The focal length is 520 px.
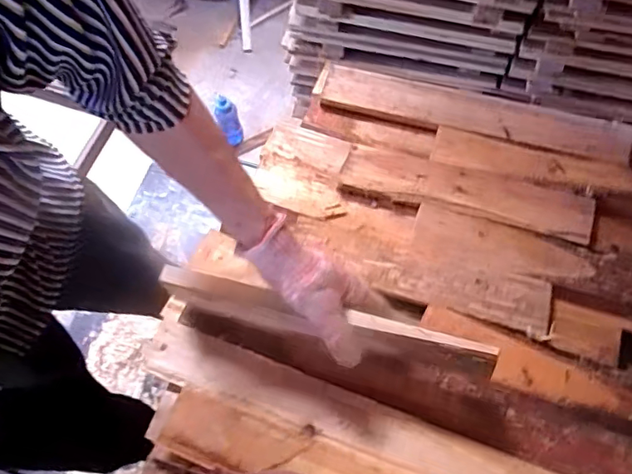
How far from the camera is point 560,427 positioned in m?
0.536

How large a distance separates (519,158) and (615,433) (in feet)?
1.100

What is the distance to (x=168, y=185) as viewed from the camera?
1424 millimetres

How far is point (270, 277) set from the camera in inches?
19.14

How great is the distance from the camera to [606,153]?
26.22 inches

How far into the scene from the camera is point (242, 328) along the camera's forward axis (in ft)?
1.912

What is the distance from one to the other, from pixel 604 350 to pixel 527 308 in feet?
0.343

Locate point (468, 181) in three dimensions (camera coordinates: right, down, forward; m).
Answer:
(0.193, -0.070, 0.659)

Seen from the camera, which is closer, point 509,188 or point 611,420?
point 611,420

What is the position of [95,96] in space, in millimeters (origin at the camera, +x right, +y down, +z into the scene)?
(-161, -102, 376)

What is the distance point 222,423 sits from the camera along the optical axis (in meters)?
0.550

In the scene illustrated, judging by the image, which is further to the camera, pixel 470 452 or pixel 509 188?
pixel 509 188

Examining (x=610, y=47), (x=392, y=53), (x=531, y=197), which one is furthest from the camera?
(x=392, y=53)

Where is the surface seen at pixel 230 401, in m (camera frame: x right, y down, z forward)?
(-0.093, 0.178, 0.559)

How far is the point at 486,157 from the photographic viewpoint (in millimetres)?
675

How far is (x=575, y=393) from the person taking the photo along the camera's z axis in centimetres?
55.2

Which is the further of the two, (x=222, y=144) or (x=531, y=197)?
(x=531, y=197)

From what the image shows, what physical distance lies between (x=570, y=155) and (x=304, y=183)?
344mm

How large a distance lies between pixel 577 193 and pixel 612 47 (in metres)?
0.557

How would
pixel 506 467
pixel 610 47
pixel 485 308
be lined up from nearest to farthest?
pixel 506 467
pixel 485 308
pixel 610 47

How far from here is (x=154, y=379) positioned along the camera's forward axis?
3.996 ft

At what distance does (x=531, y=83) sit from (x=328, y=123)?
2.163 ft

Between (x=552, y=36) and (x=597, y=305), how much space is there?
2.211 ft
